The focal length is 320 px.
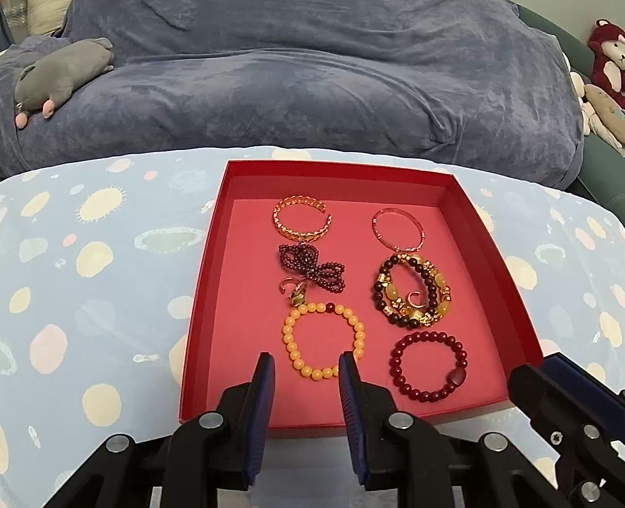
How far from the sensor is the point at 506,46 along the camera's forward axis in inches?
35.30

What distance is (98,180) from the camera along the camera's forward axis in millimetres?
351

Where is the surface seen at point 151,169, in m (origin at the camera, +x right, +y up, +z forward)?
(-0.211, 0.115, 0.368)

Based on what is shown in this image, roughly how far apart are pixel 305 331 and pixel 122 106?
2.732 ft

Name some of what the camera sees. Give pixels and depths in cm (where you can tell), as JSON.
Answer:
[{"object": "dark red bead bracelet", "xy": [429, 366]}, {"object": "grey plush toy", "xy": [59, 73]}, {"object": "blue-grey cover", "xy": [305, 73], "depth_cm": 77.5}, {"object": "pale blue spotted tablecloth", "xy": [49, 304], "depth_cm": 22.1}, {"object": "yellow bead bracelet", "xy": [323, 338]}, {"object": "red tray", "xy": [203, 315], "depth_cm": 20.1}]

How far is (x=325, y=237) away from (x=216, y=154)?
204 mm

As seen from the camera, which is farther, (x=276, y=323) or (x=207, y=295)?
(x=276, y=323)

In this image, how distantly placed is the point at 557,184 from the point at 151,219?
4.122ft

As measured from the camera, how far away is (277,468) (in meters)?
0.164

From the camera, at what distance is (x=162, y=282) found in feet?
0.829

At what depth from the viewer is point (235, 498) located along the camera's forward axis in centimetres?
14.8

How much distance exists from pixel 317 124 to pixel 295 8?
578mm

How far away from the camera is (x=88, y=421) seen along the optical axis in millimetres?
162

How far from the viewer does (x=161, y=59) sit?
95.0 cm

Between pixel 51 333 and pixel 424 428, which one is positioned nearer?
pixel 424 428

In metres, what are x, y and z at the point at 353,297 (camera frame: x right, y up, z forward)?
(0.034, -0.035, 0.258)

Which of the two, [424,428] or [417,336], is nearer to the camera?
[424,428]

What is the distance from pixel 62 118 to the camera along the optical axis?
661mm
